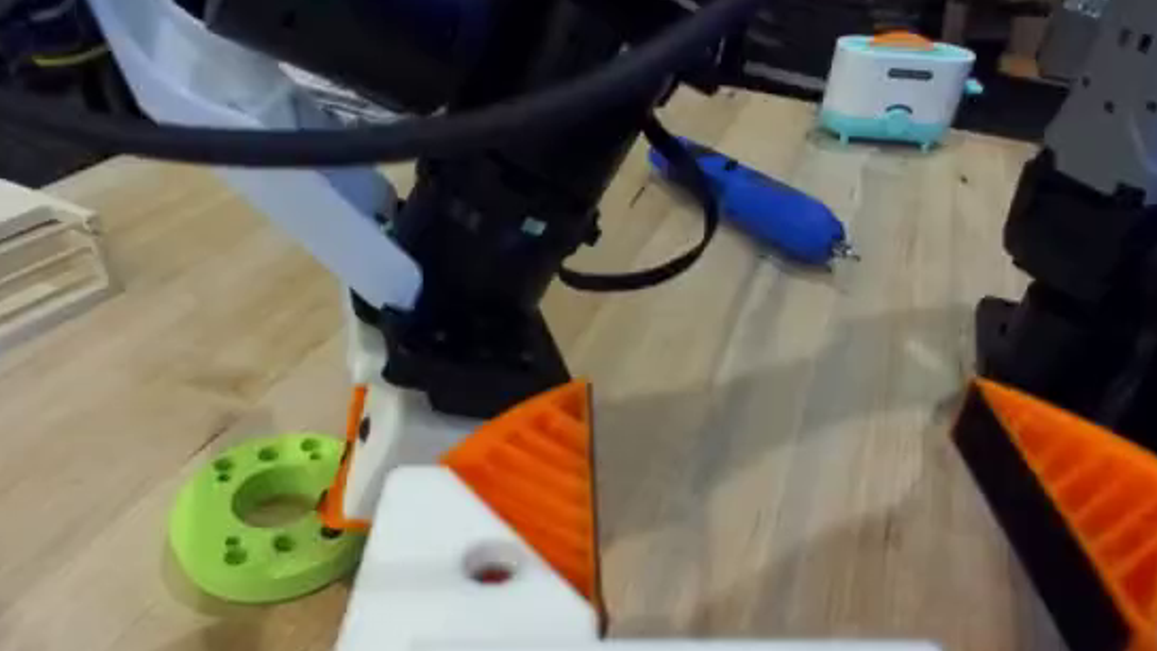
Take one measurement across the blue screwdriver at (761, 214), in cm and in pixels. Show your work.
Actual size ≈ 4.4 cm
Endpoints: (751, 235), (778, 182)
Size in the image = √((778 − 751)² + (235 − 182)²) = 59 px
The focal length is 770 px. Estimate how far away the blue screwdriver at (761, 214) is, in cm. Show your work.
Distance from the camera = focal length × actual size ÷ size in the image = 770 × 4.4 ÷ 59 = 57.4 cm
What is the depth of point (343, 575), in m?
0.336
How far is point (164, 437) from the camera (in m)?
0.397
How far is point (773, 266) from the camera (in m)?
0.584
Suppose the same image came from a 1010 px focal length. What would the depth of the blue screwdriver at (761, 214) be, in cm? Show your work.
Distance from the camera = focal length × actual size ÷ size in the image = 1010 × 4.4 ÷ 59 = 75.3 cm
